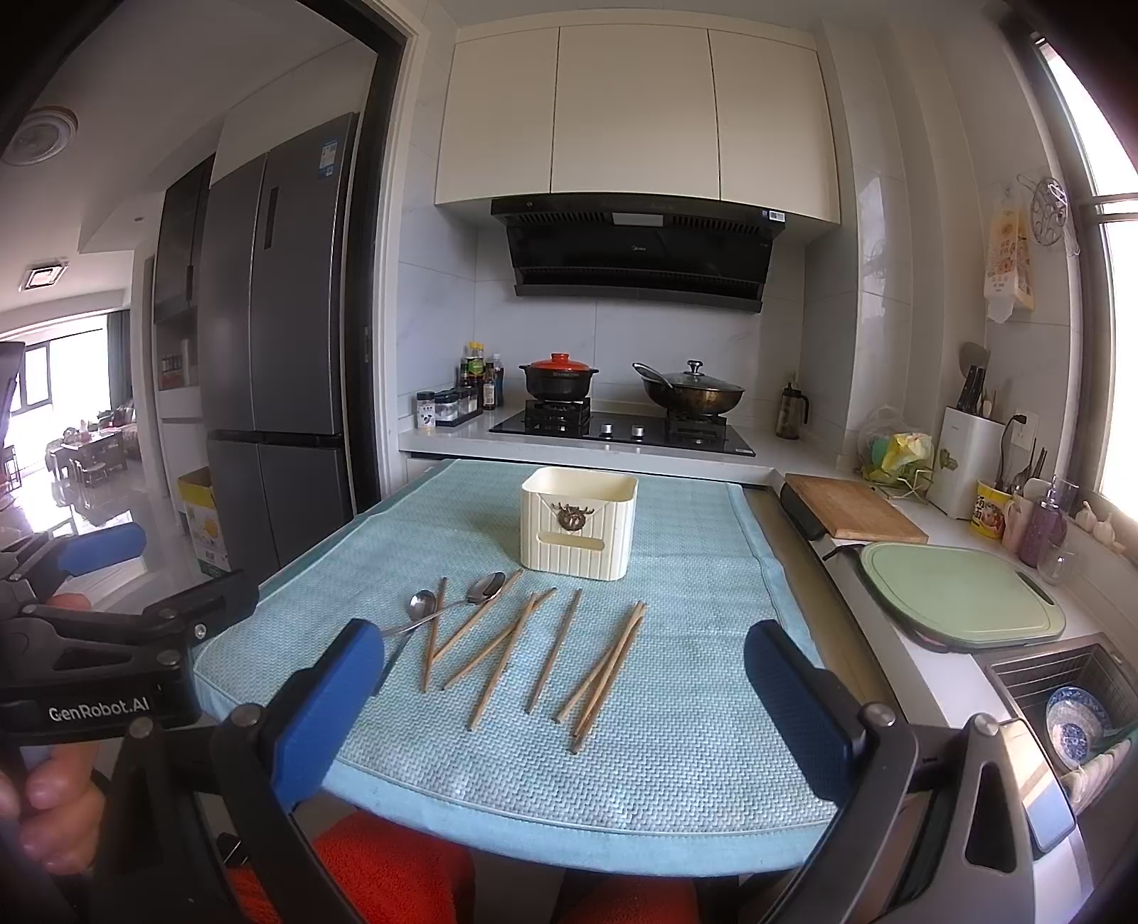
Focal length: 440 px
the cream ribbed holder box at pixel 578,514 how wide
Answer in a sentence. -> The span of the cream ribbed holder box at pixel 578,514 from edge to edge is 159 millimetres.
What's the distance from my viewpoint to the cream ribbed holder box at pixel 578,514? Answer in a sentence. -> Along the camera's viewing axis, the cream ribbed holder box at pixel 578,514 is 605 millimetres out.
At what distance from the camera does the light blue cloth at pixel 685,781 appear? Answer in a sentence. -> The distance from the camera to the light blue cloth at pixel 685,781 comes out to 306 millimetres.
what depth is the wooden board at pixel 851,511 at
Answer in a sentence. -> The camera is separated from the wooden board at pixel 851,511 by 690 millimetres.
